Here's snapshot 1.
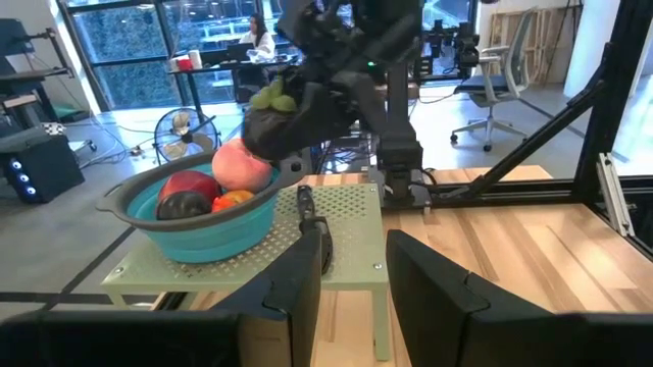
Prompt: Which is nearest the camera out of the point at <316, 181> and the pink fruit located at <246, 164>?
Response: The pink fruit located at <246, 164>.

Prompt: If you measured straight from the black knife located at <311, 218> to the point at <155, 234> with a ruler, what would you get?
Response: 174 mm.

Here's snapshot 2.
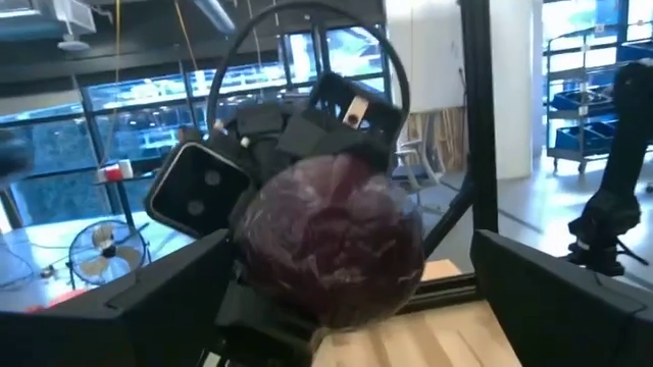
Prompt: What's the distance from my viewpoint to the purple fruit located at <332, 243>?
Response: 102 mm.

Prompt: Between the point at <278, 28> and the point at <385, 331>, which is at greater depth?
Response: The point at <278, 28>.

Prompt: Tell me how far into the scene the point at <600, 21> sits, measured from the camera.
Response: 3852 mm.

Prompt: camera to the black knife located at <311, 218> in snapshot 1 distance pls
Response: 414 mm.

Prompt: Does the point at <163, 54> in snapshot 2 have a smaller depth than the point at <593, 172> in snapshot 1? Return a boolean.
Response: False

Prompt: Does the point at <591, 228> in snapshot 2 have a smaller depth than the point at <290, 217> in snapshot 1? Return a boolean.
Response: False

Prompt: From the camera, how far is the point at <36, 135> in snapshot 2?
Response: 4213 mm.

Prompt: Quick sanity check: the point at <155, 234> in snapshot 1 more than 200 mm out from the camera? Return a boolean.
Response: True

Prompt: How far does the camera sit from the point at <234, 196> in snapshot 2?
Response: 181 mm.

